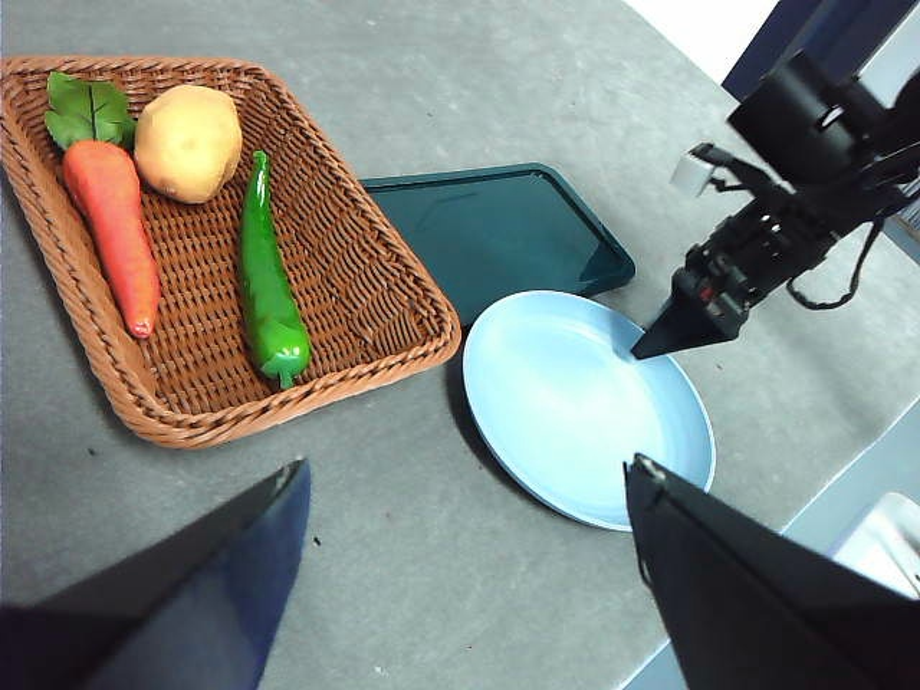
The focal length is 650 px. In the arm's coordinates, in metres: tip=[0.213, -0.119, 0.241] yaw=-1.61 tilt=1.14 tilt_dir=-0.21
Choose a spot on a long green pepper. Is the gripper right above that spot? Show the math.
Long green pepper: at (269, 275)
Spot straight below the gripper: below the picture
Error right in the picture ≈ -0.066 m
Error up in the picture ≈ 0.232 m
Picture right, in the arm's axes = (cos(yaw), sin(yaw)) = (cos(-1.61), sin(-1.61)) = (-0.039, -0.999)
Picture up, in the arm's axes = (-sin(yaw), cos(yaw)) = (0.999, -0.039)
Move = error right × picture right + error up × picture up = -0.066 × (-0.039, -0.999) + 0.232 × (0.999, -0.039) = (0.234, 0.057) m
New position = tip + move = (0.213, -0.119) + (0.234, 0.057) = (0.447, -0.062) m
Length of the move = √(0.234² + 0.057²) = 0.241 m
Lined up (within 0.02 m)? 0.241 ≥ 0.02, so no
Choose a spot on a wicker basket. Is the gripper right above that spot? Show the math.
Wicker basket: at (419, 347)
Spot straight below the gripper: below the picture
Error right in the picture ≈ 0.026 m
Error up in the picture ≈ 0.185 m
Picture right, in the arm's axes = (cos(yaw), sin(yaw)) = (cos(-1.61), sin(-1.61)) = (-0.039, -0.999)
Picture up, in the arm's axes = (-sin(yaw), cos(yaw)) = (0.999, -0.039)
Move = error right × picture right + error up × picture up = 0.026 × (-0.039, -0.999) + 0.185 × (0.999, -0.039) = (0.184, -0.033) m
New position = tip + move = (0.213, -0.119) + (0.184, -0.033) = (0.397, -0.152) m
Length of the move = √(0.184² + (-0.033)²) = 0.187 m
Lined up (within 0.02 m)? 0.187 ≥ 0.02, so no
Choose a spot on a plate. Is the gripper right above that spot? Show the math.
Plate: at (590, 410)
Spot straight below the gripper: below the picture
Error right in the picture ≈ 0.175 m
Error up in the picture ≈ 0.225 m
Picture right, in the arm's axes = (cos(yaw), sin(yaw)) = (cos(-1.61), sin(-1.61)) = (-0.039, -0.999)
Picture up, in the arm's axes = (-sin(yaw), cos(yaw)) = (0.999, -0.039)
Move = error right × picture right + error up × picture up = 0.175 × (-0.039, -0.999) + 0.225 × (0.999, -0.039) = (0.218, -0.184) m
New position = tip + move = (0.213, -0.119) + (0.218, -0.184) = (0.431, -0.303) m
Length of the move = √(0.218² + (-0.184)²) = 0.285 m
Lined up (within 0.02 m)? 0.285 ≥ 0.02, so no
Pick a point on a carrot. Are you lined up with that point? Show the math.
Carrot: at (108, 232)
Spot straight below the gripper: below the picture
Error right in the picture ≈ -0.156 m
Error up in the picture ≈ 0.231 m
Picture right, in the arm's axes = (cos(yaw), sin(yaw)) = (cos(-1.61), sin(-1.61)) = (-0.039, -0.999)
Picture up, in the arm's axes = (-sin(yaw), cos(yaw)) = (0.999, -0.039)
Move = error right × picture right + error up × picture up = -0.156 × (-0.039, -0.999) + 0.231 × (0.999, -0.039) = (0.237, 0.147) m
New position = tip + move = (0.213, -0.119) + (0.237, 0.147) = (0.450, 0.028) m
Length of the move = √(0.237² + 0.147²) = 0.279 m
Lined up (within 0.02 m)? 0.279 ≥ 0.02, so no
